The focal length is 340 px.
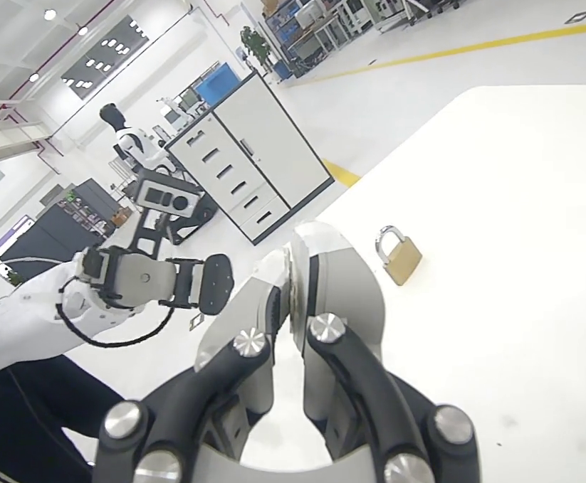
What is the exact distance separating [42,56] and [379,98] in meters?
5.473

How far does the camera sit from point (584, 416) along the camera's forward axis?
198 millimetres

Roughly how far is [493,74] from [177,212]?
8.089 feet

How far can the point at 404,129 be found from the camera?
7.652 feet

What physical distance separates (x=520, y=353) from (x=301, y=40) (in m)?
5.854

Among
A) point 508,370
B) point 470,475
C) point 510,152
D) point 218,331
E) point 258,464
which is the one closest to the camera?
point 470,475

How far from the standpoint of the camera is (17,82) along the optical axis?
16.550ft

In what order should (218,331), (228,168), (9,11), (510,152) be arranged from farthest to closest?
(9,11) → (228,168) → (510,152) → (218,331)

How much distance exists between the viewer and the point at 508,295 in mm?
287

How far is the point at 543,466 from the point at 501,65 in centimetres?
260.5

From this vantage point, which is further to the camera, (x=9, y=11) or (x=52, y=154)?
(x=52, y=154)

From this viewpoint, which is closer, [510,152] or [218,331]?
[218,331]

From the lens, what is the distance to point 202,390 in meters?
0.074

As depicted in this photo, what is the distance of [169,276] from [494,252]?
1.020 feet

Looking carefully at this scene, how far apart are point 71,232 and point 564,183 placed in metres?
4.496

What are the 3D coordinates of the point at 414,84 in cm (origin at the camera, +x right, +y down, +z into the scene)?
(100.5, -128.2, 281.8)

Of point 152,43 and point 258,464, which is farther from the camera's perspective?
point 152,43

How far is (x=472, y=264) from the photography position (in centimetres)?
33.4

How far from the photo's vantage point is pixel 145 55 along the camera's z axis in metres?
5.527

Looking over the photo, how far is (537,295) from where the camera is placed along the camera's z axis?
0.272 meters

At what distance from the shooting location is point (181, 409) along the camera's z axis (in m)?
0.069

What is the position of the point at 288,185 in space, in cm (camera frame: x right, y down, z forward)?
(-1.0, -33.9, 205.8)

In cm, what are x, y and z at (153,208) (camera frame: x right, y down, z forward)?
(-14.8, -3.7, 36.1)
